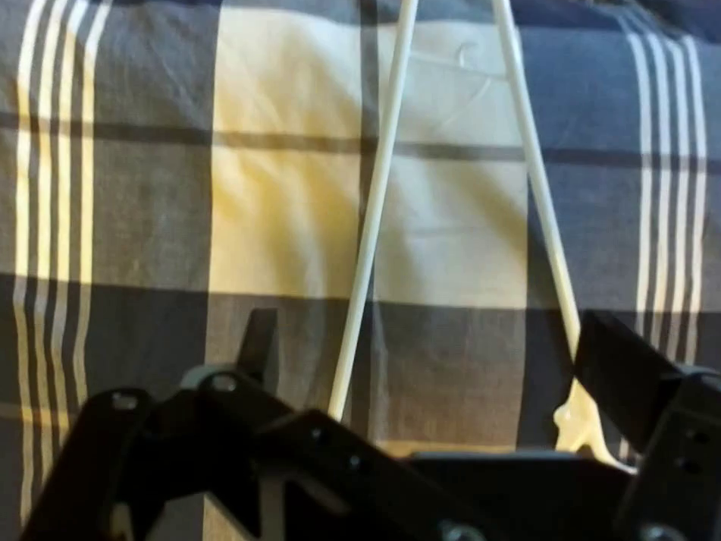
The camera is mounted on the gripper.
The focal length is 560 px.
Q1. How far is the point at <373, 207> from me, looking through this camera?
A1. 10.4 inches

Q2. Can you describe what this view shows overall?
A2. A plaid cloth in dark blue, grey and cream fills the background. Two thin, pale rod-like pieces run down over it, spreading apart toward the bottom. Dark gripper parts with visible screws cover the lower edge of the view.

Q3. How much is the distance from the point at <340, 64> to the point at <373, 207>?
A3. 3.0 inches

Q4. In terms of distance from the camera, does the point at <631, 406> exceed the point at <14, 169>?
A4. no

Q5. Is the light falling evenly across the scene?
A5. No, there are warm yellowish patches and soft shadows, mostly toward the left and middle.

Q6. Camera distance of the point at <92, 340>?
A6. 10.6 inches

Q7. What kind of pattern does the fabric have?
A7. A plaid pattern with pale stripes

